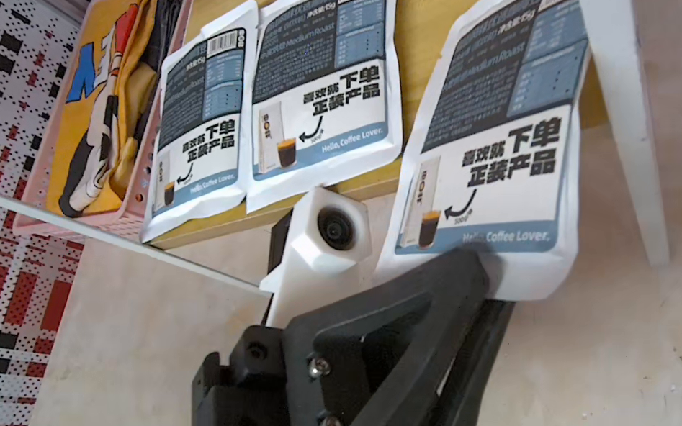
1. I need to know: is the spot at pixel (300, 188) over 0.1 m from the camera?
yep
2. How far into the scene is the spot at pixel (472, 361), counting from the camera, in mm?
148
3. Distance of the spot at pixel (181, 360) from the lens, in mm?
546
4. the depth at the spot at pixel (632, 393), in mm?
260
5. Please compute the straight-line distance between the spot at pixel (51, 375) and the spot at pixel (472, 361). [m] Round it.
0.71
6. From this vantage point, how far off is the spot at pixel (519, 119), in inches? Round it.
6
